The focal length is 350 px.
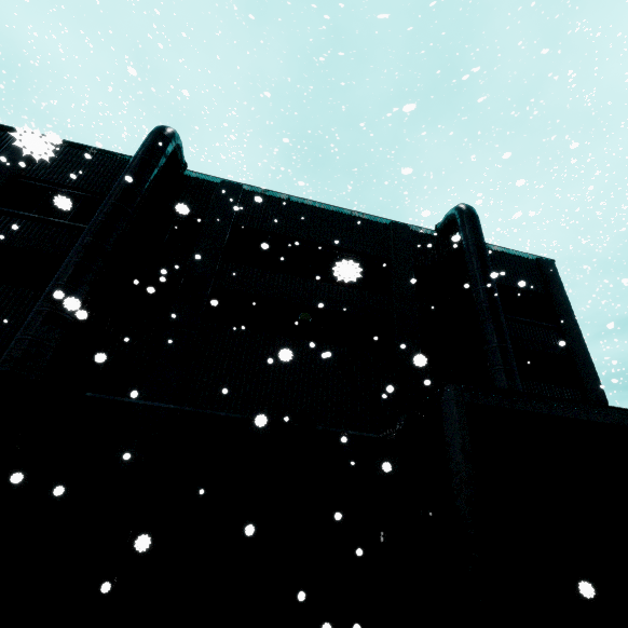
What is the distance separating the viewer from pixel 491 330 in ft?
39.5

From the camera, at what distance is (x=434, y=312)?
14221 mm

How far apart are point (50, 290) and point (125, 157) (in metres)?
8.18

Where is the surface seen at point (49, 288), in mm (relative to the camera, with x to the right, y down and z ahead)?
(-7075, -684, 9442)

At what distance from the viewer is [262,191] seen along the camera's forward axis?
51.0 ft

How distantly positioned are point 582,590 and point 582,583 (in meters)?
0.06

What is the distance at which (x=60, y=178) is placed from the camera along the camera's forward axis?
1367cm

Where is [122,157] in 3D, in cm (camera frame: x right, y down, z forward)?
(-812, -670, 1477)

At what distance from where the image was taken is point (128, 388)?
33.8 feet

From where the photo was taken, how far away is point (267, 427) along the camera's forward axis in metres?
10.5

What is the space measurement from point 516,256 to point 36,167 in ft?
71.2

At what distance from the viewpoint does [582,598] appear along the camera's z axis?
3.09 m

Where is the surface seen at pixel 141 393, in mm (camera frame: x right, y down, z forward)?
(-4904, 2269, 10106)

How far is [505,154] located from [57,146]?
16.9 m

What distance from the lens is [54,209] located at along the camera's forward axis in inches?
513

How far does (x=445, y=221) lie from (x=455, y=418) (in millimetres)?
15087

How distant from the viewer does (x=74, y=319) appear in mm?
9534
